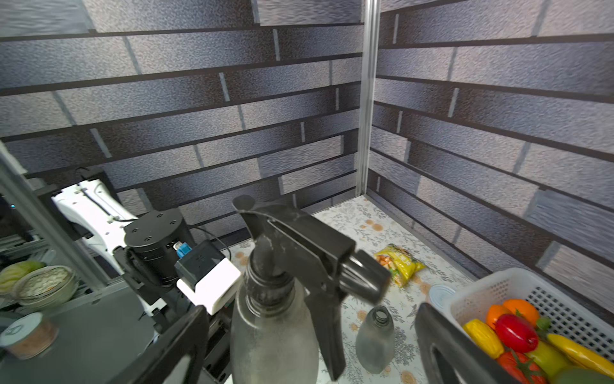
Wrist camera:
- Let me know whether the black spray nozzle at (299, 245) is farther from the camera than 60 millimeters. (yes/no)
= yes
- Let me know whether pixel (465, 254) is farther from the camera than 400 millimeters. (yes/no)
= yes
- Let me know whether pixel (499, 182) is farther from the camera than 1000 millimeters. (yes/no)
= no
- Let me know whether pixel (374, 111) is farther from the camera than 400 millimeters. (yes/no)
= yes
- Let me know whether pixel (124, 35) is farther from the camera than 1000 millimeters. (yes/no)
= no
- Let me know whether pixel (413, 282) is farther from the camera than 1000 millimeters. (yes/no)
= no
